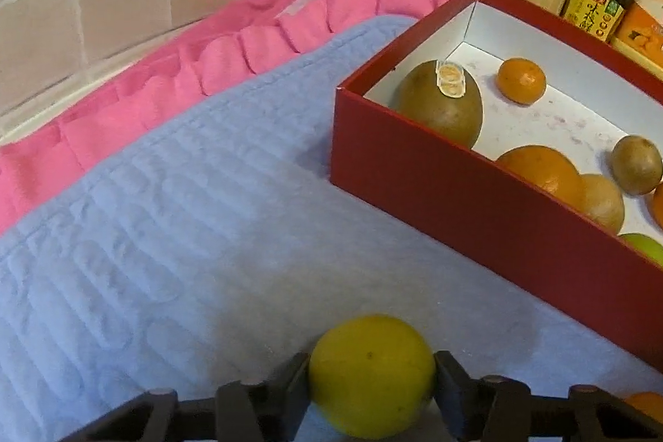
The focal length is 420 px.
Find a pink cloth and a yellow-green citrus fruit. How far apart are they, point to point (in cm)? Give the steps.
Pink cloth: at (203, 57), depth ≈ 25.4 cm
Yellow-green citrus fruit: at (372, 376), depth ≈ 12.1 cm
Gap across the image ≈ 21.6 cm
Depth gap = 25.4 − 12.1 = 13.3 cm
Straight-line distance = √(gap across the image² + depth gap²) = √(21.6² + 13.3²) = 25.4 cm
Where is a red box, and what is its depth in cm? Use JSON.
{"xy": [510, 225], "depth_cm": 18.5}
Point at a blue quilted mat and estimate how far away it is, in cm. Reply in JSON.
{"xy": [147, 219], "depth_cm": 18.8}
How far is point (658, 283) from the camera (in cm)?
15.9
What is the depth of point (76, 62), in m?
0.203
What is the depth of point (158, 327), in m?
0.158
